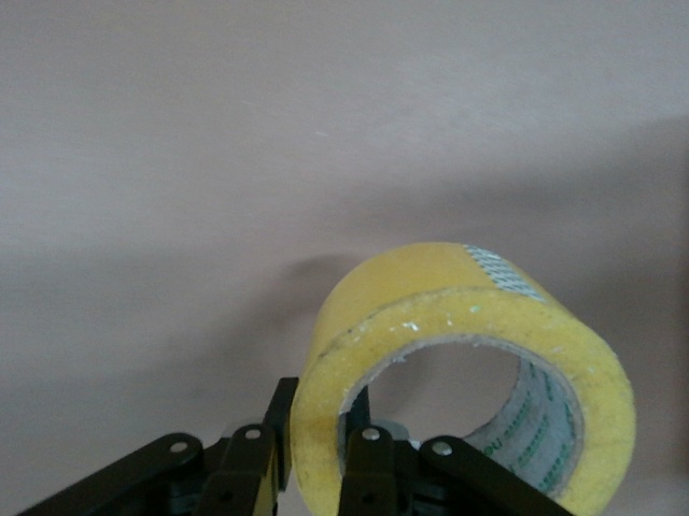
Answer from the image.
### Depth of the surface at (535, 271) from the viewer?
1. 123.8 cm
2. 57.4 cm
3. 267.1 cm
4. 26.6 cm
4.

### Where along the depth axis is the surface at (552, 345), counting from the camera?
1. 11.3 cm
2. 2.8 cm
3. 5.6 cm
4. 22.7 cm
1.

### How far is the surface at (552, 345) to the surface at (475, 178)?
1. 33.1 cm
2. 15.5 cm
2.

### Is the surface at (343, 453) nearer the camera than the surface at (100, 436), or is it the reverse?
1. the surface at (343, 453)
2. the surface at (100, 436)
1.

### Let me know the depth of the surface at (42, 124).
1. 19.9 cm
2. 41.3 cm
1.

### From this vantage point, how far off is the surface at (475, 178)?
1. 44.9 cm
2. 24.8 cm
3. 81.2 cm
2.

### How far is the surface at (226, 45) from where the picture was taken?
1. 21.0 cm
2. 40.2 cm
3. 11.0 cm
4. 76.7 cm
1.

